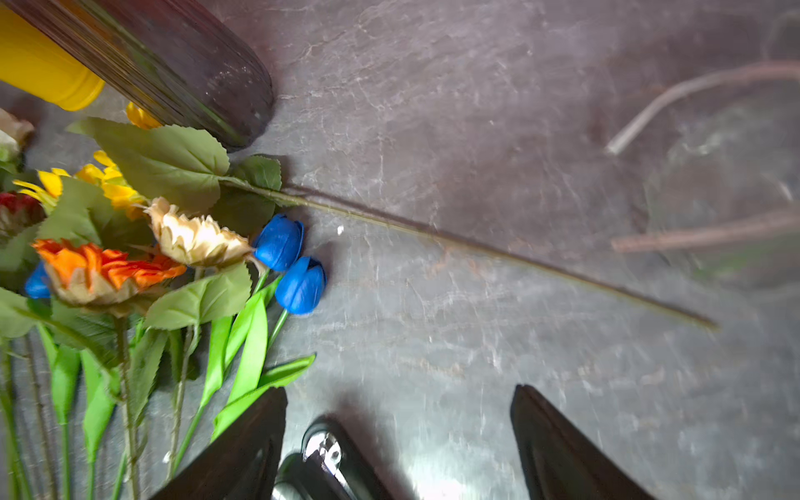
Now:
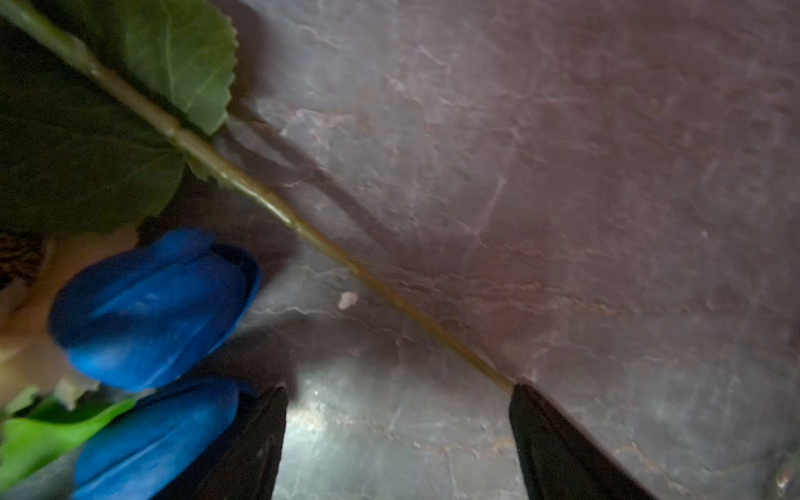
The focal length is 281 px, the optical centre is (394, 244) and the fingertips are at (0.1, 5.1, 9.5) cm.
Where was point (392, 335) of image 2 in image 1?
[362, 236]
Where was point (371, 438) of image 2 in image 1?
[369, 286]
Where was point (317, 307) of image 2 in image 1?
[330, 237]
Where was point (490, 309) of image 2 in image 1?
[399, 207]
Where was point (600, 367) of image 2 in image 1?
[470, 207]
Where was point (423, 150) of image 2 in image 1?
[348, 163]
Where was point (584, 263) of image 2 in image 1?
[435, 166]
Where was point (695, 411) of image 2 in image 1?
[550, 205]
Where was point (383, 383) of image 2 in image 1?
[366, 258]
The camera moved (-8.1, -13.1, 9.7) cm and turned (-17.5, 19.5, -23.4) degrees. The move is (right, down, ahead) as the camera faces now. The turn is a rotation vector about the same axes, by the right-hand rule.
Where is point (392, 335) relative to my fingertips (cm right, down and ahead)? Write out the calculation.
Match in image 1: (362, 236)
Lens distortion: small
Corrected for the turn = (362, 236) rotated by (17.5, -19.5, 23.4) degrees = (280, 106)
Shift in y = 106 - 335 = -229 px
Pixels from centre = 106 - 244 = -138 px
Depth = (focal length * move down - pixels from centre * move ahead) / shift = (281 * (-13.1) - (-138) * 9.7) / (-229) = (-3681.1 - (-1338.6)) / (-229) = -2342.5 / (-229) = 10.2 cm
Right of the camera ~ -0.1 cm
Down from the camera ~ 3.1 cm
Offset = (right, down, depth) - fingertips = (-0.1, 3.1, 10.2) - (0.1, 5.1, 9.5) = (-0.2, -2.0, 0.7) cm
Is that point where the fingertips would close? maybe
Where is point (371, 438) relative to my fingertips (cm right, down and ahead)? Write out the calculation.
Match in image 1: (369, 286)
Lens distortion: small
Corrected for the turn = (369, 286) rotated by (17.5, -19.5, 23.4) degrees = (269, 165)
Shift in y = 165 - 438 = -273 px
Pixels from centre = 165 - 244 = -79 px
Depth = (focal length * move down - pixels from centre * move ahead) / shift = (281 * (-13.1) - (-79) * 9.7) / (-273) = (-3681.1 - (-766.3)) / (-273) = -2914.8 / (-273) = 10.7 cm
Right of the camera ~ -0.9 cm
Down from the camera ~ 6.9 cm
Offset = (right, down, depth) - fingertips = (-0.9, 6.9, 10.7) - (0.1, 5.1, 9.5) = (-1.0, 1.8, 1.2) cm
Is that point where the fingertips would close? no
